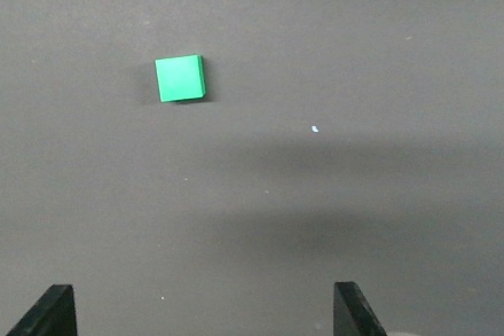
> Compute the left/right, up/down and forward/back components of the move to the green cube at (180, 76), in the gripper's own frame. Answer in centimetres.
Go 3.5 centimetres to the left, 10.1 centimetres up and 21.6 centimetres forward.
